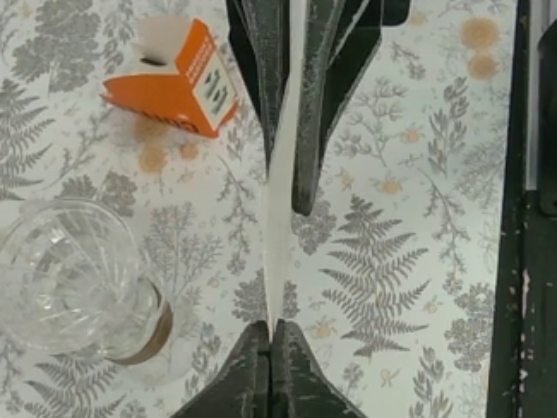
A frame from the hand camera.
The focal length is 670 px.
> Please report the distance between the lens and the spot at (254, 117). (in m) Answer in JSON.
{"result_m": 0.704}
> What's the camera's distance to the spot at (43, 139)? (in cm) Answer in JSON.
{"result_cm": 73.0}
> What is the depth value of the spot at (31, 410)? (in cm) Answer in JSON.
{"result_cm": 61.8}
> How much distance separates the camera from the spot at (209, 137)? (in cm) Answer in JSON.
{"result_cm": 70.2}
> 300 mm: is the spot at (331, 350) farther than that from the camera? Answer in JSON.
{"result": true}
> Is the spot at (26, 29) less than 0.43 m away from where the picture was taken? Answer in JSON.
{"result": false}
